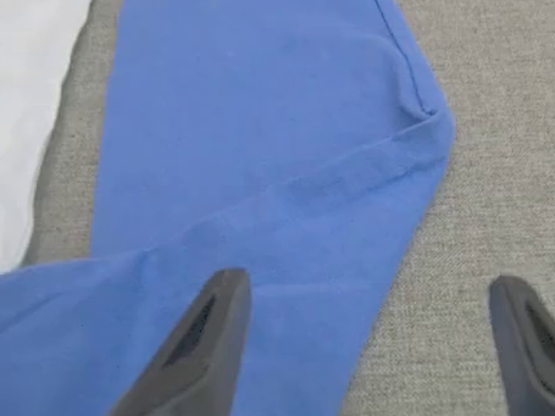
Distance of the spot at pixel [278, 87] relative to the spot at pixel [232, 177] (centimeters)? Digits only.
4.4
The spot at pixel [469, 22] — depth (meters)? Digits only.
0.235
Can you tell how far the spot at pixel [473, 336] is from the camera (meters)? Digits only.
0.154
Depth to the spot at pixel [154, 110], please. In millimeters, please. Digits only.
221
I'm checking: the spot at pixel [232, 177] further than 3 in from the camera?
Yes
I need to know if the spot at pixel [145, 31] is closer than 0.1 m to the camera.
No
